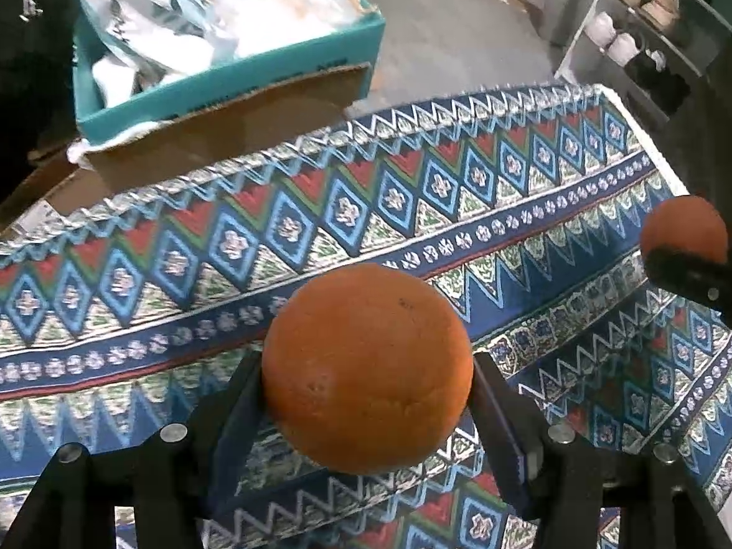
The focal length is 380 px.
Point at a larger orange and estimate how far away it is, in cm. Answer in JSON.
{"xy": [368, 368], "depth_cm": 8.6}
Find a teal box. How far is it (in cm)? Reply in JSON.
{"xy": [237, 70], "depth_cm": 32.4}
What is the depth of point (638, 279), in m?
0.252
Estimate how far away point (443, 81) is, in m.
0.897
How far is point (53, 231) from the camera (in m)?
0.185
